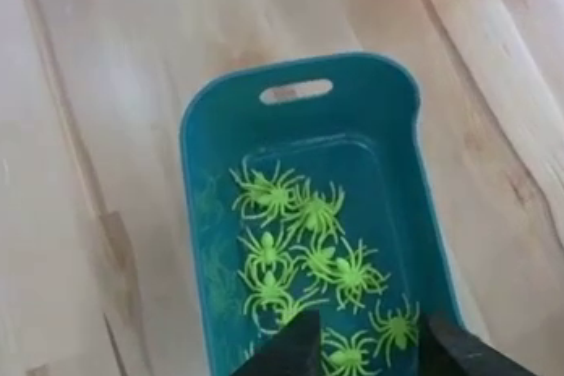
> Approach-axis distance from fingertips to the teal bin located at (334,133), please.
Estimated 18.0 cm.
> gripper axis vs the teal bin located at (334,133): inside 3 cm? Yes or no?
Yes.
